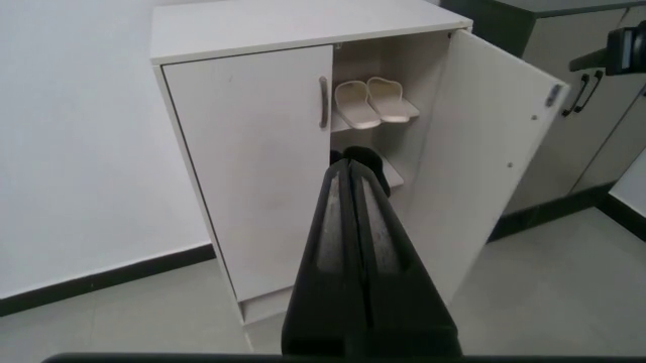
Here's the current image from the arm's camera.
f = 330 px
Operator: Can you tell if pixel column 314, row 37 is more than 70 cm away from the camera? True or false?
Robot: False
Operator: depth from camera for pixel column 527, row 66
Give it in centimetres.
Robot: 42.8 cm
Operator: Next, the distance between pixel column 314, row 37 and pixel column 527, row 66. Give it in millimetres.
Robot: 280 mm
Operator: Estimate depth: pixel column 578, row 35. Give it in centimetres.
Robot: 60.4 cm
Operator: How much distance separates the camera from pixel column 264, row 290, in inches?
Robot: 29.9 in
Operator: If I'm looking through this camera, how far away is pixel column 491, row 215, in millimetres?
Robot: 553 mm
